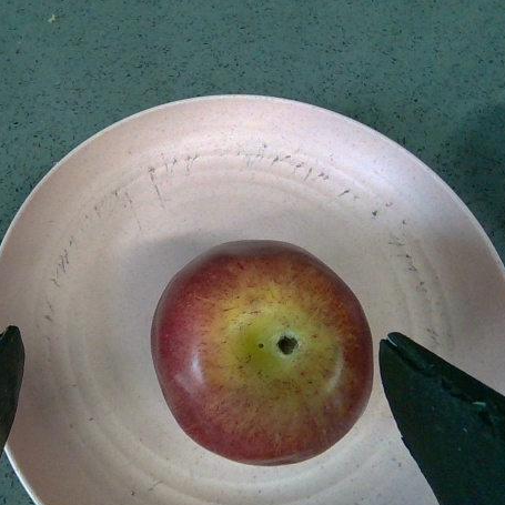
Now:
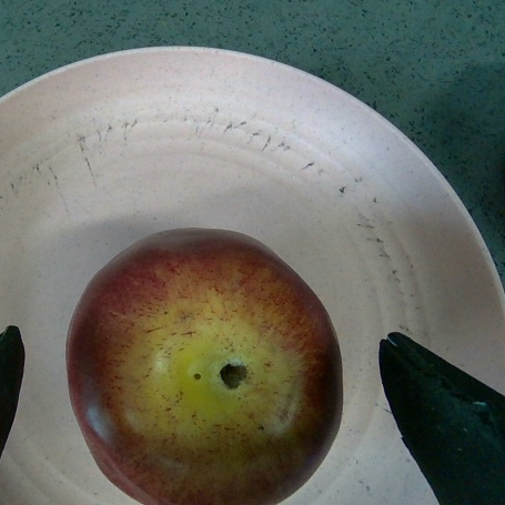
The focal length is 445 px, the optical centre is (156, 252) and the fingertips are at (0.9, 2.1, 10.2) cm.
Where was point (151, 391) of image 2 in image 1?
[228, 353]
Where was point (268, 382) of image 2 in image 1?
[315, 349]
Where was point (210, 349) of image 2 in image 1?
[270, 325]
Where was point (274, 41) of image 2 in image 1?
[314, 86]
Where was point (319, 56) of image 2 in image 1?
[353, 98]
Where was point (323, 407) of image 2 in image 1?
[357, 370]
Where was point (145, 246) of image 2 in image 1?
[216, 252]
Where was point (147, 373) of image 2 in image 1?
[224, 340]
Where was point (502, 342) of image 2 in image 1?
out of view
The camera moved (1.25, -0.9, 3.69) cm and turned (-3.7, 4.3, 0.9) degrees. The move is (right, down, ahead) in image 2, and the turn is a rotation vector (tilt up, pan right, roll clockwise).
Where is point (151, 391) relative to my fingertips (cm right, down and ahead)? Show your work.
Match in image 1: (228, 353)
Lens distortion: small
With the camera's turn undone = (228, 353) rotated by (3.7, -4.3, -0.9) degrees = (195, 322)
Parallax in y = 322 - 391 = -69 px
Pixels from centre = 322 - 252 = 70 px
Depth = (focal length * move down - pixels from centre * move ahead) / parallax = (445 * (-0.9) - 70 * 3.69) / (-69) = (-400.5 - 258.3) / (-69) = -658.8 / (-69) = 9.5 cm
Right of the camera = (x - centre x) * depth / focal length = (151 - 156) * 9.5 / 445 = -0.1 cm
Down from the camera = (y - centre y) * depth / focal length = (391 - 252) * 9.5 / 445 = 3.0 cm
From the fingertips = (right, down, depth) - fingertips = (-0.1, 3.0, 9.5) - (0.9, 2.1, 10.2) = (-1.0, 0.9, -0.7) cm
If I closed now, would that point be between the fingertips? yes
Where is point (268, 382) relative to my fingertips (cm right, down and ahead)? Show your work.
Match in image 1: (315, 349)
Lens distortion: small
With the camera's turn undone = (315, 349) rotated by (3.7, -4.3, -0.9) degrees = (278, 315)
Parallax in y = 315 - 382 = -67 px
Pixels from centre = 315 - 252 = 63 px
Depth = (focal length * move down - pixels from centre * move ahead) / parallax = (445 * (-0.9) - 63 * 3.69) / (-67) = (-400.5 - 232.47) / (-67) = -632.97 / (-67) = 9.4 cm
Right of the camera = (x - centre x) * depth / focal length = (268 - 156) * 9.4 / 445 = 2.4 cm
Down from the camera = (y - centre y) * depth / focal length = (382 - 252) * 9.4 / 445 = 2.7 cm
From the fingertips = (right, down, depth) - fingertips = (2.4, 2.7, 9.4) - (0.9, 2.1, 10.2) = (1.5, 0.6, -0.8) cm
If I closed now, would that point be between the fingertips? yes
